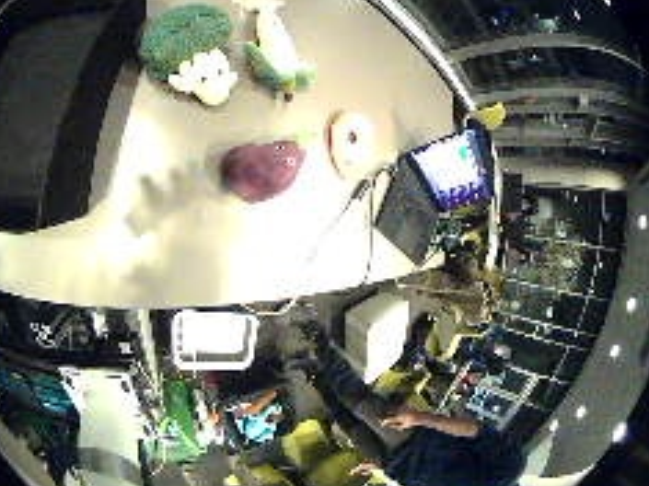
Give me a length estimate for the dark purple toy at pixel (260, 169). (Unit: centimetres) Answer in JSON. Answer: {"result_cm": 11.7}
I want to know how far the pale table at pixel (178, 244) is from the dark purple toy at pixel (260, 169). (Unit: centimetres) Answer in JSON. Answer: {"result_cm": 18.1}
Estimate the dark purple toy at pixel (260, 169)'s real width, not how big it looks in the image. (Unit: centimetres) Answer in JSON. Answer: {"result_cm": 8.2}
Which is at a greater distance from the camera, the dark purple toy at pixel (260, 169) or the round pale slice-like toy at pixel (349, 142)? Answer in JSON. Answer: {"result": "round pale slice-like toy"}
